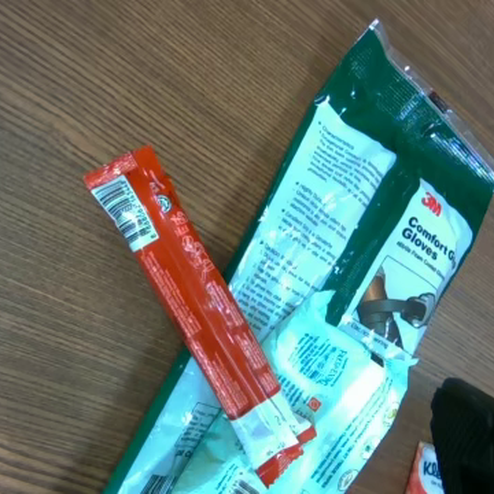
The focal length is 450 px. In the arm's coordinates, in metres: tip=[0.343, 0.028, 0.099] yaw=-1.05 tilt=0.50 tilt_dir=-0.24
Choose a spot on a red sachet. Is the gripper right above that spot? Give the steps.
Red sachet: at (192, 309)
Where the gripper would land: (114, 299)
Gap right in the picture ≈ 0.029 m
Gap up in the picture ≈ -0.002 m
Picture right, in the arm's axes = (cos(yaw), sin(yaw)) = (cos(-1.05), sin(-1.05)) = (0.498, -0.867)
Picture up, in the arm's axes = (-sin(yaw), cos(yaw)) = (0.867, 0.498)
Move = gap right × picture right + gap up × picture up = 0.029 × (0.498, -0.867) + (-0.002) × (0.867, 0.498) = (0.013, -0.026) m
New position = tip + move = (0.343, 0.028) + (0.013, -0.026) = (0.356, 0.002) m
Distance to move = √(0.013² + (-0.026)²) = 0.029 m
Lined up (within 0.02 m)? 0.029 ≥ 0.02, so no
